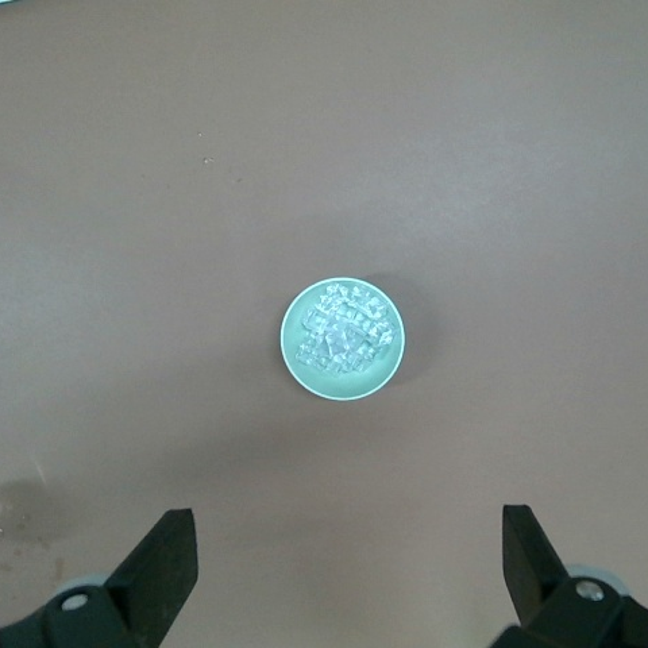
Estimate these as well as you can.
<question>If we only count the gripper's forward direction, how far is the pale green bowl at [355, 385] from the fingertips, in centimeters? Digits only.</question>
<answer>41.7</answer>
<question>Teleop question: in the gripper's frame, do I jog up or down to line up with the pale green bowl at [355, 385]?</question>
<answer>down</answer>
